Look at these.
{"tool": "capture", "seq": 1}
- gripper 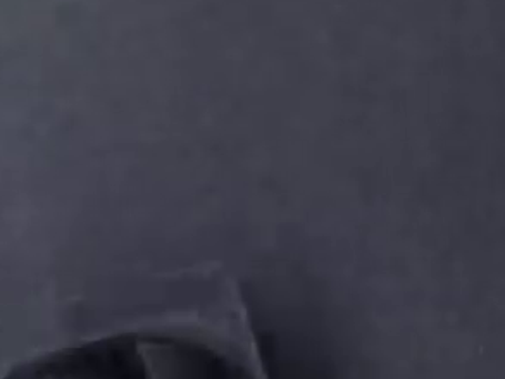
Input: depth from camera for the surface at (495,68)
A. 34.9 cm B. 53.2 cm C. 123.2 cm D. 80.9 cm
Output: A
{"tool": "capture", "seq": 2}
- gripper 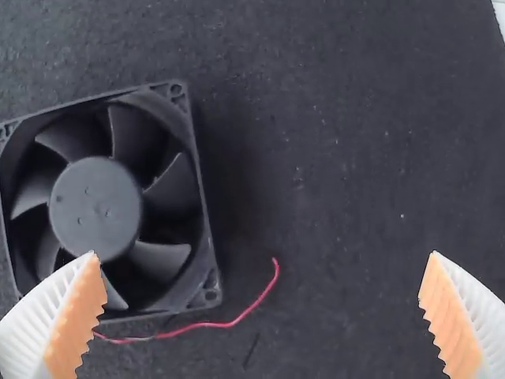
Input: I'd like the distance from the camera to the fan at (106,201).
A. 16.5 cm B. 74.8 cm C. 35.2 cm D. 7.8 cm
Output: A
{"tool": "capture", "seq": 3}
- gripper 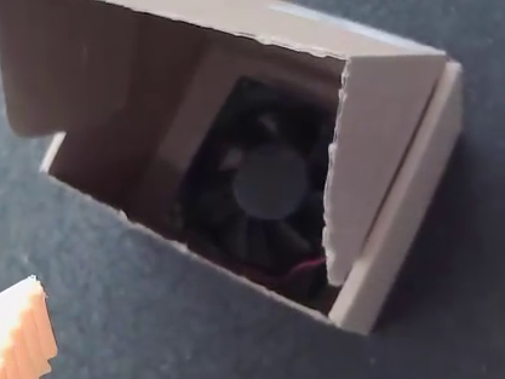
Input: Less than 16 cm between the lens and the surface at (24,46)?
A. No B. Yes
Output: A
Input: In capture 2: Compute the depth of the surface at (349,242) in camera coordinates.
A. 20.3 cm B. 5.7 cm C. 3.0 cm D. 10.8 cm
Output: A
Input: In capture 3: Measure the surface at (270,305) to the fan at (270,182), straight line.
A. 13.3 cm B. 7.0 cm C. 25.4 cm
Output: B
